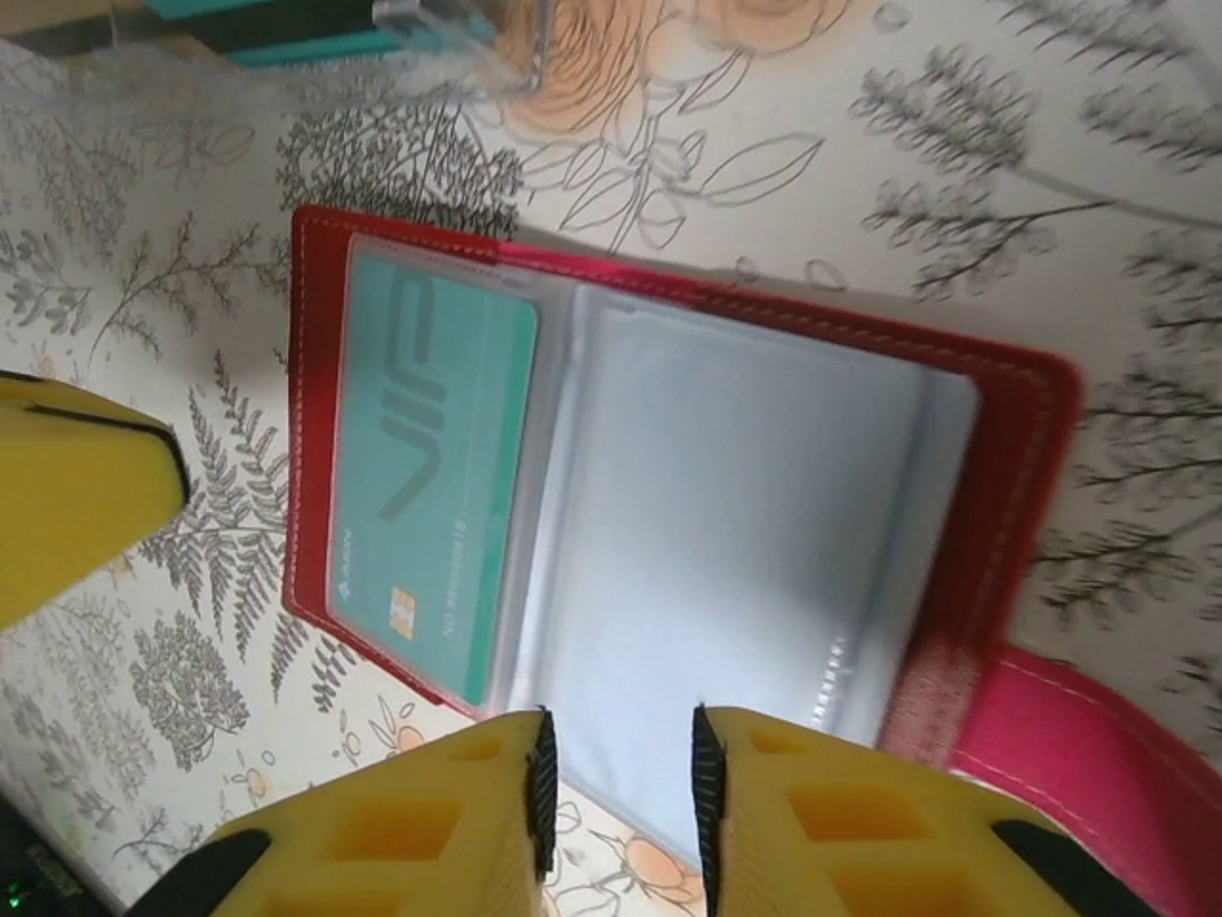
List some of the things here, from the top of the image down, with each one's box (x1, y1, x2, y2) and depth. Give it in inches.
1. clear plastic box: [0, 0, 552, 117]; 8.6 in
2. red card holder: [284, 206, 1222, 917]; 4.2 in
3. teal plastic card: [328, 248, 537, 705]; 6.0 in

